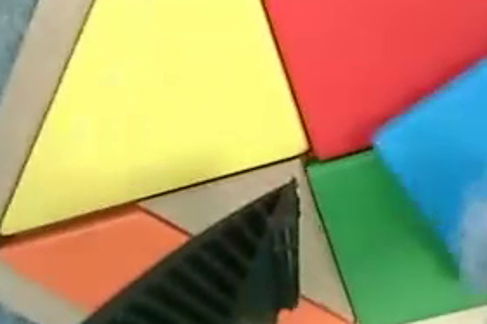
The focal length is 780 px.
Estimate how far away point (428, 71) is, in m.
0.14
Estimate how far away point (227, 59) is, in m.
0.15
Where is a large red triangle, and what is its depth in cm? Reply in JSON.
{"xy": [409, 2], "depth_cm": 14.0}
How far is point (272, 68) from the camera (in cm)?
14.7
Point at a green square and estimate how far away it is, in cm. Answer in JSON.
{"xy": [383, 253], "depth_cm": 15.1}
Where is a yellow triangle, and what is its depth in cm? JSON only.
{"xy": [165, 52], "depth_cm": 15.0}
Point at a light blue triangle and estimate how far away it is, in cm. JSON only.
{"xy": [468, 130], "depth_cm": 13.4}
